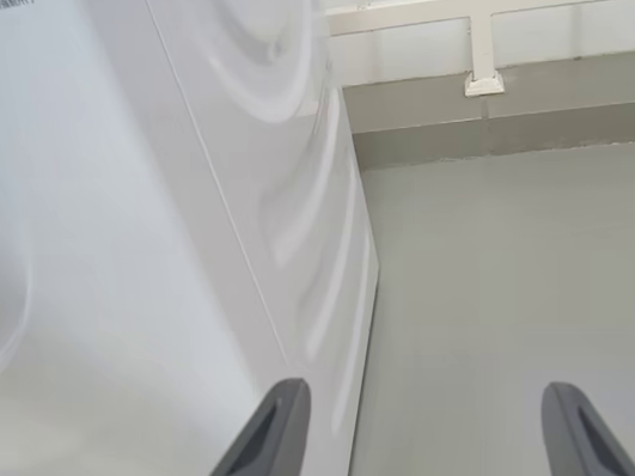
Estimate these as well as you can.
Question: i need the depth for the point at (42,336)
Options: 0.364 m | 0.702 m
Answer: 0.364 m

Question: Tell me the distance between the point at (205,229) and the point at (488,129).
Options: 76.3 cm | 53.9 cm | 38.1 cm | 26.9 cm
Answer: 76.3 cm

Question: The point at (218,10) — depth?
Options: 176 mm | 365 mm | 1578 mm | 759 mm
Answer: 365 mm

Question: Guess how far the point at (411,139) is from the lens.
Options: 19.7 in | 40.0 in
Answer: 40.0 in

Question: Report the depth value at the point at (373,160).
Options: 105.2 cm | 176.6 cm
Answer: 105.2 cm

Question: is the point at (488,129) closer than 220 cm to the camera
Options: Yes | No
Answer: Yes

